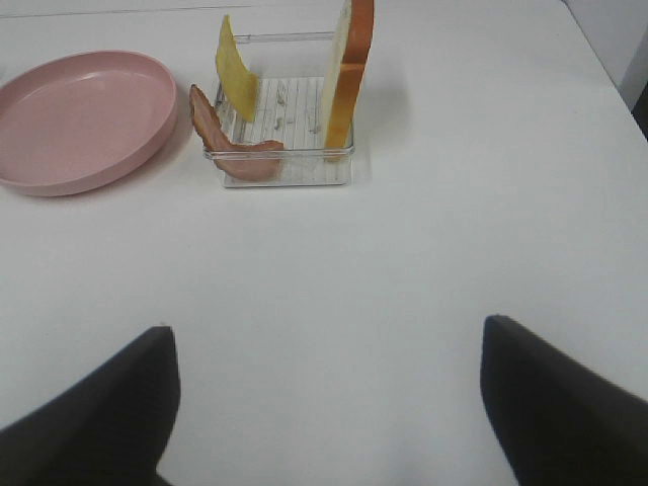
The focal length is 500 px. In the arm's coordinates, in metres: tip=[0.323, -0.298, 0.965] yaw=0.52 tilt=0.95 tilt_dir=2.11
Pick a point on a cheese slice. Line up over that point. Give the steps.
Cheese slice: at (351, 41)
Going straight down, the gripper lands at: (325, 484)
Gap right in the image ≈ 0.024 m
Gap up in the image ≈ 0.308 m
Image right, in the arm's axes = (cos(yaw), sin(yaw)) = (cos(0.52), sin(0.52)) = (0.868, 0.497)
Image up, in the arm's axes = (-sin(yaw), cos(yaw)) = (-0.497, 0.868)
Move = gap right × image right + gap up × image up = 0.024 × (0.868, 0.497) + 0.308 × (-0.497, 0.868) = (-0.132, 0.279) m
Target = tip + move = (0.323, -0.298) + (-0.132, 0.279) = (0.191, -0.019) m
Length of the move = √((-0.132)² + 0.279²) = 0.309 m
Lined up to begin with (within 0.02 m)? 0.309 ≥ 0.02, so no
